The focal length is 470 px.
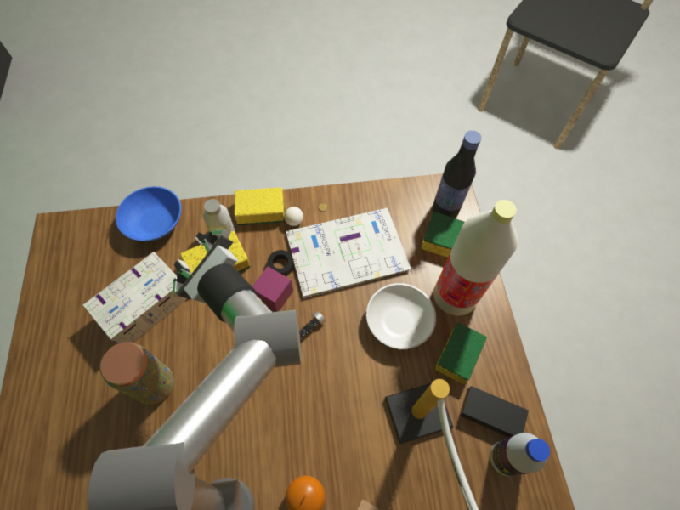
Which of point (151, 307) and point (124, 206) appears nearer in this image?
point (151, 307)

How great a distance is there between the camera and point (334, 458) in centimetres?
79.8

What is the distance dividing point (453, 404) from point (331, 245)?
38.6 centimetres

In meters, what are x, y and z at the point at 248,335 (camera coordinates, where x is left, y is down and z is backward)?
(0.106, 0.093, -0.546)

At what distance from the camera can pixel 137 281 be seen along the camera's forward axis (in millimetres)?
878

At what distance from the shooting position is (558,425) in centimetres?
155.7

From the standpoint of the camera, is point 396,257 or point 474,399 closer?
point 474,399

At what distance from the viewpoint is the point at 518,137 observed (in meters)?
2.136

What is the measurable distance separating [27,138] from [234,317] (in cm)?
206.7

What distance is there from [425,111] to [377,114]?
224 millimetres

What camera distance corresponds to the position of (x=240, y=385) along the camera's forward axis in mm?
504

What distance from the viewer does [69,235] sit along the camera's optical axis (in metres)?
0.995

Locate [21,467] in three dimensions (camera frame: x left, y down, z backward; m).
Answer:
(0.531, 0.354, -0.787)

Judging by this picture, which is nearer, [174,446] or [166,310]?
[174,446]

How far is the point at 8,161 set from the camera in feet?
6.701

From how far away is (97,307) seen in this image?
0.853 meters

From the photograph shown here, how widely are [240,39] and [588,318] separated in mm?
2072
